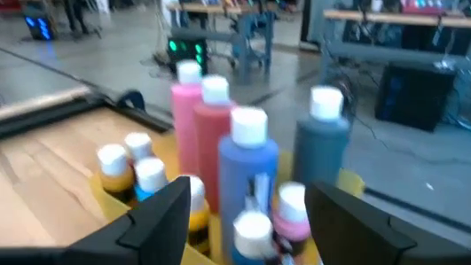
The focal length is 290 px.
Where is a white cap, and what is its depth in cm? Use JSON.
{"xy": [247, 116], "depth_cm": 22.3}
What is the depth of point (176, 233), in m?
0.09
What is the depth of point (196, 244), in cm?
26.4
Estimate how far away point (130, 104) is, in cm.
65.6
